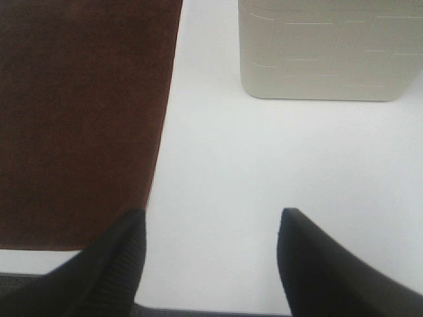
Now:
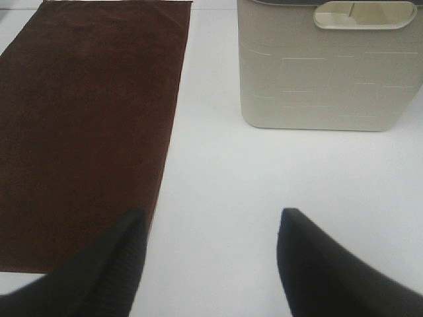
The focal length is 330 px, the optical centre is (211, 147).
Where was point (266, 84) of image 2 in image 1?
[267, 52]
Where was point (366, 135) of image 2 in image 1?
[372, 105]
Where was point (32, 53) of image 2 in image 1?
[17, 16]
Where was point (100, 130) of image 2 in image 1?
[92, 101]
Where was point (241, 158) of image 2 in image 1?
[240, 131]
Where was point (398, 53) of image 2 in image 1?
[413, 18]
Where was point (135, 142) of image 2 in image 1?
[129, 115]
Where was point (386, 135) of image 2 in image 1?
[394, 105]
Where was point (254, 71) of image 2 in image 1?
[254, 38]
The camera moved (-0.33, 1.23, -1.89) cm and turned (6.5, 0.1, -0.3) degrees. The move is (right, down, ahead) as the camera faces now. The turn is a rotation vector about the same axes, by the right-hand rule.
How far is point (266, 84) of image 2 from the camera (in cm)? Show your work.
Match in image 1: (267, 52)
Lens distortion: small
Corrected for the turn = (267, 52) rotated by (-6.5, -0.1, 0.3) degrees = (265, 92)
Shift in y = 92 - 84 = 8 px, too small to triangulate
Depth: about 39.4 cm
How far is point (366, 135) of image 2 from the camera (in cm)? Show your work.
Match in image 1: (372, 105)
Lens distortion: small
Corrected for the turn = (372, 105) rotated by (-6.5, -0.1, 0.3) degrees = (370, 144)
Shift in y = 144 - 135 = 9 px, too small to triangulate
Depth: about 45.7 cm
